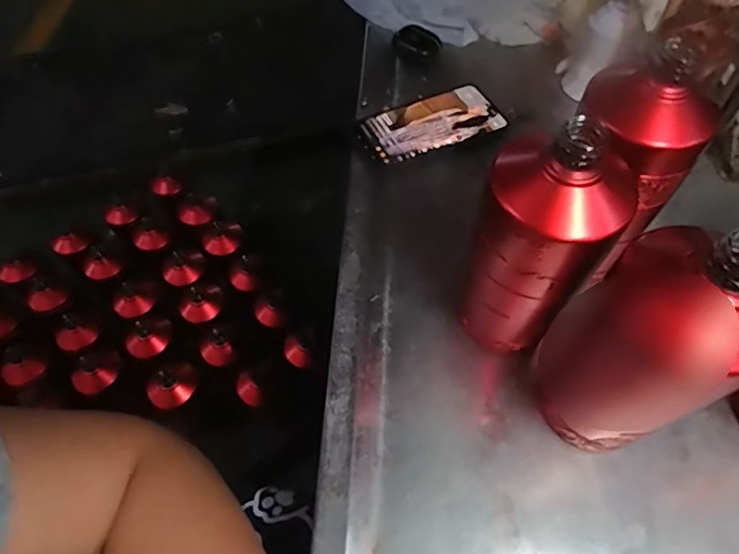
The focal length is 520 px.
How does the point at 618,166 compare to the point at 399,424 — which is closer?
the point at 618,166

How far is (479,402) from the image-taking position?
0.422 meters

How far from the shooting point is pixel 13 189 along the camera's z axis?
1.398m

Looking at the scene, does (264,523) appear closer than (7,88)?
Yes

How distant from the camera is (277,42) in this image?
6.178ft

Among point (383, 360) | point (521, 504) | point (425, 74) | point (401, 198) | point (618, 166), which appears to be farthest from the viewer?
point (425, 74)

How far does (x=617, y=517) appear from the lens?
1.243ft

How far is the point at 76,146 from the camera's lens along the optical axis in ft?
4.896

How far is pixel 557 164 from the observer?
284mm

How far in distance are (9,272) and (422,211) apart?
90.7 cm

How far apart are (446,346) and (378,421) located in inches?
3.43

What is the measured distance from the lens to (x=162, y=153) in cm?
149.8

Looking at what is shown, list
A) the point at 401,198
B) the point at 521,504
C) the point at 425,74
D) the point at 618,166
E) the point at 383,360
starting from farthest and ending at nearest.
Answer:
the point at 425,74
the point at 401,198
the point at 383,360
the point at 521,504
the point at 618,166

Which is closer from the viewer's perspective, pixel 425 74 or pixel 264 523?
pixel 264 523

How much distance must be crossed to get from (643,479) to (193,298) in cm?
78.3

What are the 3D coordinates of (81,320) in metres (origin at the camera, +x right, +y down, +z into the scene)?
(-0.521, 0.076, 0.953)

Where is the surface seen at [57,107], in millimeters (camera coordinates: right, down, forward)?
(-961, -522, 1567)

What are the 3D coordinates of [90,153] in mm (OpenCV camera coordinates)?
(-789, -351, 1451)

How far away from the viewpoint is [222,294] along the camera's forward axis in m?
1.002

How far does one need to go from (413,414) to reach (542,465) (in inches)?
3.91

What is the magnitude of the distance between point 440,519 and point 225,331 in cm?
69.7

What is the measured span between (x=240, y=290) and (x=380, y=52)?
0.532 metres

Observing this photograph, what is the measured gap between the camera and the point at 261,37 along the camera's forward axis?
72.95 inches
